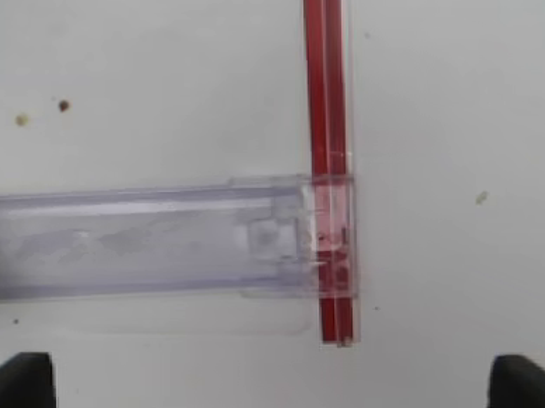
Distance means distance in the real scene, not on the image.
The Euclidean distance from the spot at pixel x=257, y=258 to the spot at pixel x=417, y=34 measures 8 centimeters.
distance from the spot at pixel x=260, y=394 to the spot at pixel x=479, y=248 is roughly 9 centimeters
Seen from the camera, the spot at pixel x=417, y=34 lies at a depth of 19 centimeters.
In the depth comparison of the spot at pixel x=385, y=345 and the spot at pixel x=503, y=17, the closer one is the spot at pixel x=503, y=17.
